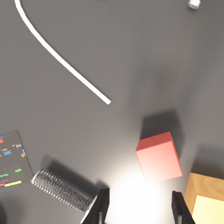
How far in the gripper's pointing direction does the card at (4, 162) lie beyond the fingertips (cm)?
About 7.8 cm.
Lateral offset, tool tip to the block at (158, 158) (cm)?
Right 1.4 cm.
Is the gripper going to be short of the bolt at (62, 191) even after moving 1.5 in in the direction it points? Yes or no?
Yes.
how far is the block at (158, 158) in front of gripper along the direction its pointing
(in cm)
About 3.7 cm.
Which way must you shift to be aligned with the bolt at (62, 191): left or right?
Left.
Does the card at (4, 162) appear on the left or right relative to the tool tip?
Left.
